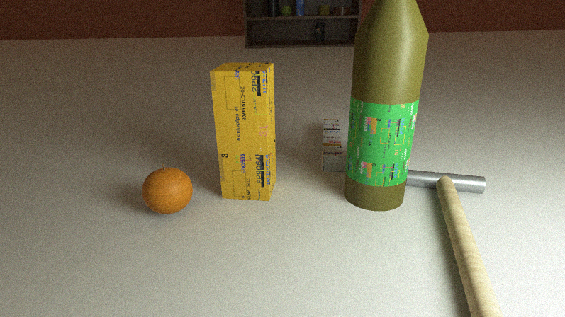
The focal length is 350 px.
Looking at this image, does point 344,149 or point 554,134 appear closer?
point 344,149

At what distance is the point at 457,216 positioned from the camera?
0.435 metres

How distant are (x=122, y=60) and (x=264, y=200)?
5.637ft

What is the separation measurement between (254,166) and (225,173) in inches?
1.84

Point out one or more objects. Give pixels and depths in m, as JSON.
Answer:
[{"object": "hammer", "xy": [466, 251], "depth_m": 0.376}, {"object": "box", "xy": [245, 129], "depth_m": 0.481}]

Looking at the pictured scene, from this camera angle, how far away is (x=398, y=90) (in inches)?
16.75

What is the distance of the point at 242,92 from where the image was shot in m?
0.460

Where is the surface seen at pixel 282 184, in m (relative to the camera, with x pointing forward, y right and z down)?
(0.573, 0.000, 0.043)

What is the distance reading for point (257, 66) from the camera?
478 millimetres

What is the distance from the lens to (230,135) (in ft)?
1.600

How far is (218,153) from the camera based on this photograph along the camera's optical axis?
501mm

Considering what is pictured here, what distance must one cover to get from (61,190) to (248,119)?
0.343m

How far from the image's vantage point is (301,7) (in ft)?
7.222

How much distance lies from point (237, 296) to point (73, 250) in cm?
22.4

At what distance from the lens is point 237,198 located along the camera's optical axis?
52.9 centimetres

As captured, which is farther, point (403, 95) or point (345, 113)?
point (345, 113)

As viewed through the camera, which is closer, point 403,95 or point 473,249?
point 473,249

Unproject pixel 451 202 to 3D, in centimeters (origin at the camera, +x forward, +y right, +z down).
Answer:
(46.7, 22.6, 5.9)
